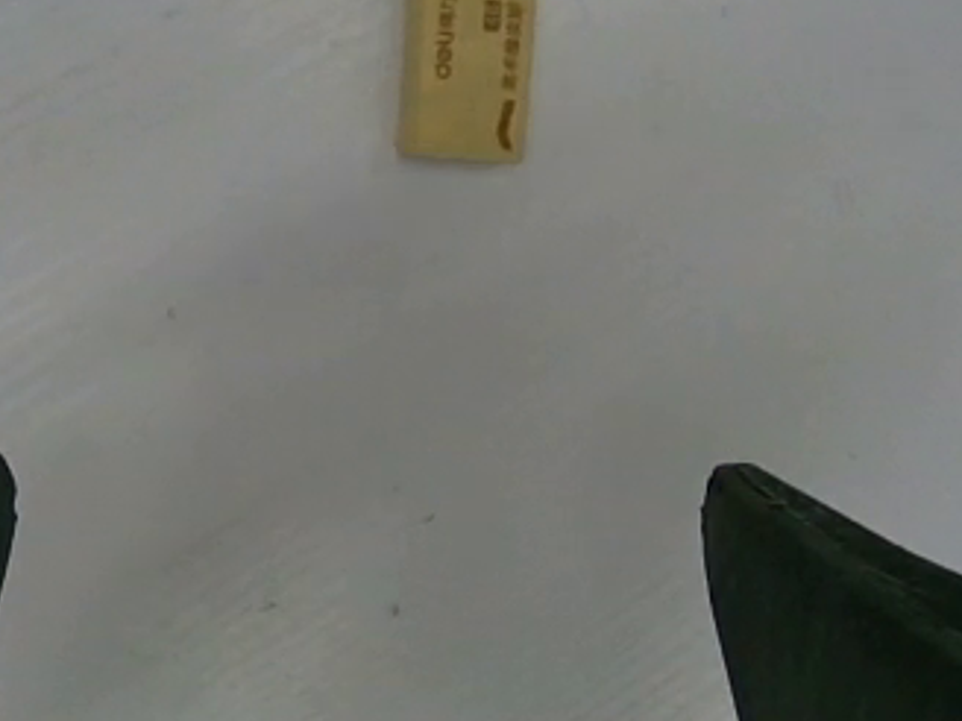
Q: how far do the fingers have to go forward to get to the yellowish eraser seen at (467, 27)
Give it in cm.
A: I'd say 9.4 centimeters.
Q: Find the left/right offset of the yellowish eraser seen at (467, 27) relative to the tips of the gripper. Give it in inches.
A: Something like 0.7 inches right.
